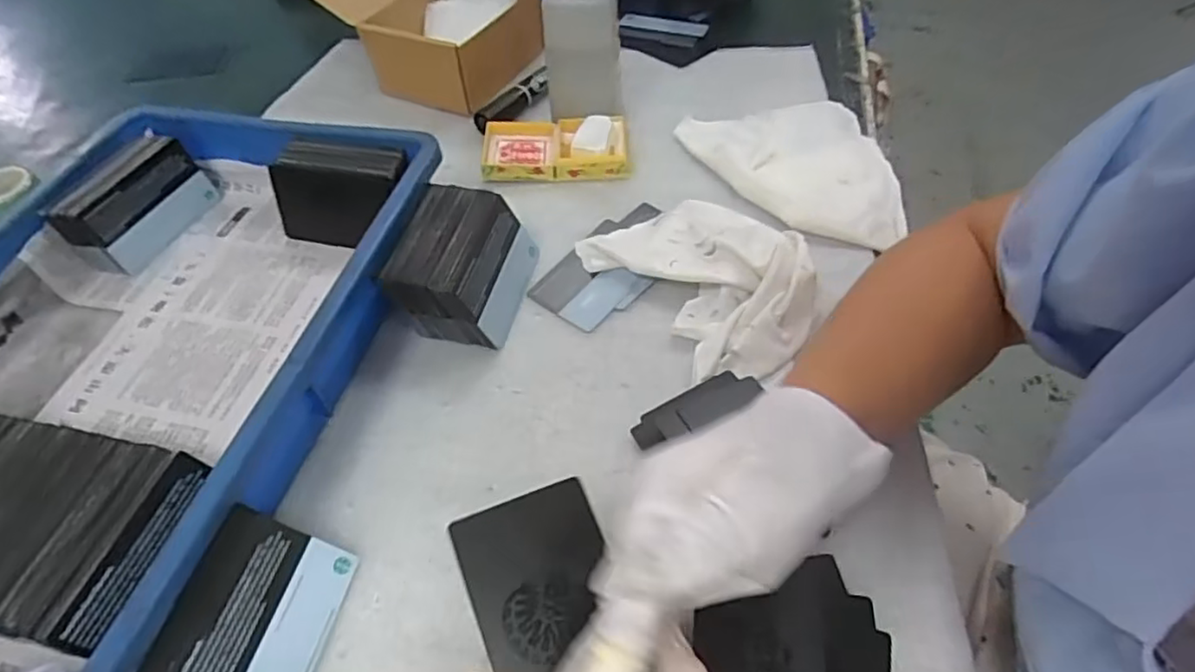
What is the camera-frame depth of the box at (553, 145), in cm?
50.3
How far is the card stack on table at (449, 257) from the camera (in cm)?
40.6
